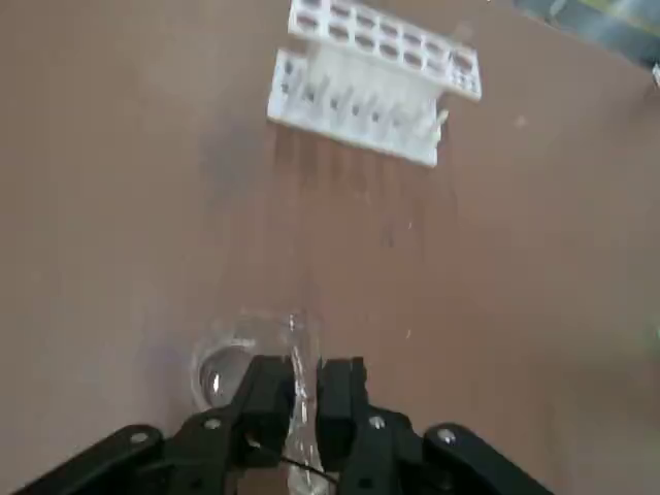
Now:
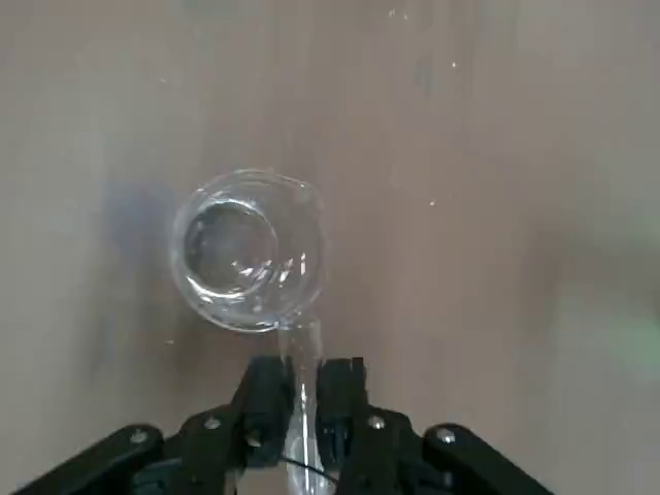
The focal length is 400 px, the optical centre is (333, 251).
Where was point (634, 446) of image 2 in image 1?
out of view
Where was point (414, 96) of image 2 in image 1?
[381, 250]
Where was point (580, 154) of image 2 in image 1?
[533, 281]
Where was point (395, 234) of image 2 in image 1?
[379, 362]
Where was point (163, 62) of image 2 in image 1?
[189, 244]
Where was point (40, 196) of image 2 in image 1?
[91, 348]
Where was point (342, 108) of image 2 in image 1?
[324, 264]
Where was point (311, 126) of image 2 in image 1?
[301, 279]
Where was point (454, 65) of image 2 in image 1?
[410, 225]
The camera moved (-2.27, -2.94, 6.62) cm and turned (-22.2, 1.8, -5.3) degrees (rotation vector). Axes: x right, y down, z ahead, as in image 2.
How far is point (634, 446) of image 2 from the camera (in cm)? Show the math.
In image 1: out of view, so can't triangulate
Estimated depth ≈ 46.0 cm
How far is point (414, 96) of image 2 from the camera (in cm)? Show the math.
In image 1: (381, 250)
Lens distortion: small
With the camera's turn undone = (381, 250) rotated by (22.2, -1.8, 5.3) degrees = (379, 92)
Shift in x = 379 - 414 = -35 px
Pixels from centre = 379 - 333 = 46 px
Depth = (focal length · move right - pixels from centre · move ahead) / shift = (400 · (-2.27) - 46 · 6.62) / (-35) = (-908 - 304.52) / (-35) = -1212.52 / (-35) = 34.6 cm
